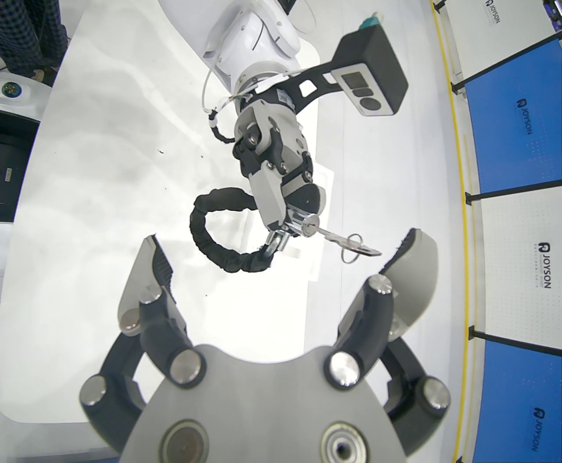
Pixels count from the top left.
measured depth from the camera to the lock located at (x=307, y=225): 15.5 cm
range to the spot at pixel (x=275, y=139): 17.8 cm
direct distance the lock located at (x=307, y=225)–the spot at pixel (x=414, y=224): 201.3 cm
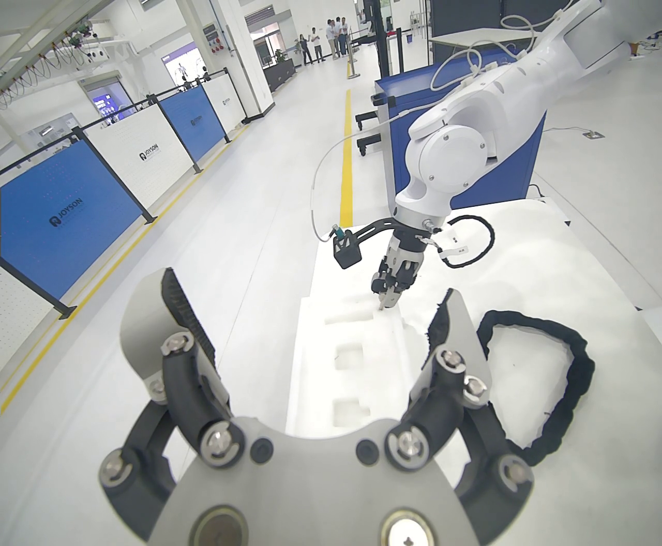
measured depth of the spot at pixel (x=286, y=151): 339.3 cm
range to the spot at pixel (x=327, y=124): 366.7 cm
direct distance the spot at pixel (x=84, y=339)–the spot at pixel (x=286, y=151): 305.6 cm
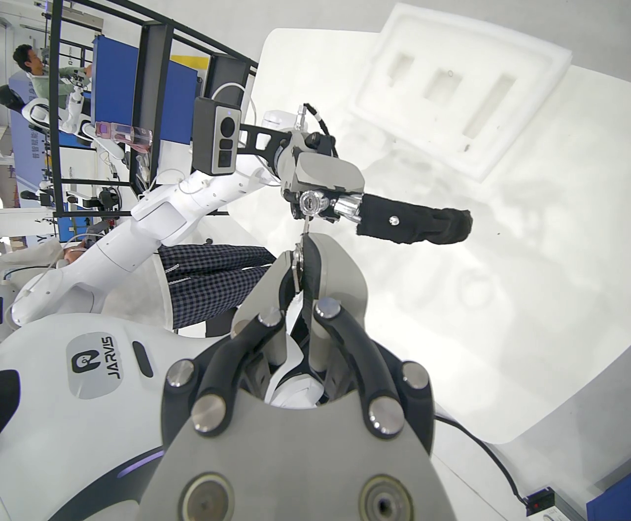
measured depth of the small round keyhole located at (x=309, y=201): 18.1 cm
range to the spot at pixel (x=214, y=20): 204.7 cm
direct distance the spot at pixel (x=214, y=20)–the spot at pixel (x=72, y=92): 175.6 cm
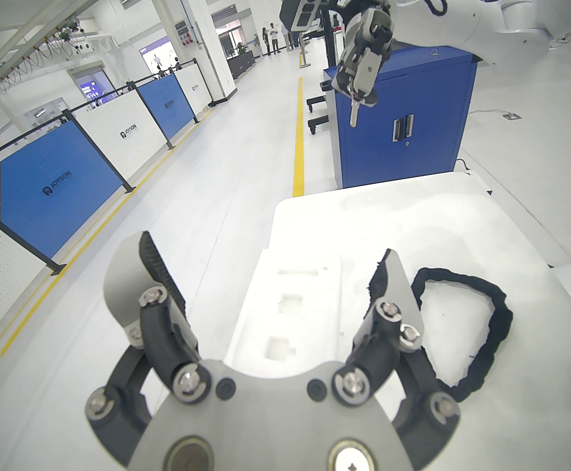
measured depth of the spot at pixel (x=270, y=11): 562.3 cm
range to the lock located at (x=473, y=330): 34.2 cm
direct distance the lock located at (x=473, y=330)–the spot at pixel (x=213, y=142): 388.6 cm
